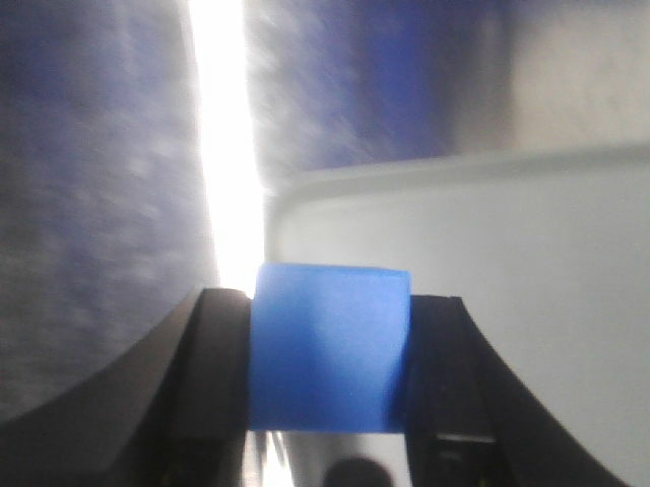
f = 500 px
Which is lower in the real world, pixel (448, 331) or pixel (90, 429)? pixel (448, 331)
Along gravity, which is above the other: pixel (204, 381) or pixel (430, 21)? pixel (204, 381)
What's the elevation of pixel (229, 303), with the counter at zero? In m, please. 0.143 m
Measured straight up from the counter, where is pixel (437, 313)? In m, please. 0.150 m
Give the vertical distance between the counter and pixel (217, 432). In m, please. 0.165 m
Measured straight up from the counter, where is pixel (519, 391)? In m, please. 0.167 m
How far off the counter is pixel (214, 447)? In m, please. 0.166 m
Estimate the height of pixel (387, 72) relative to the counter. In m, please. 0.000 m
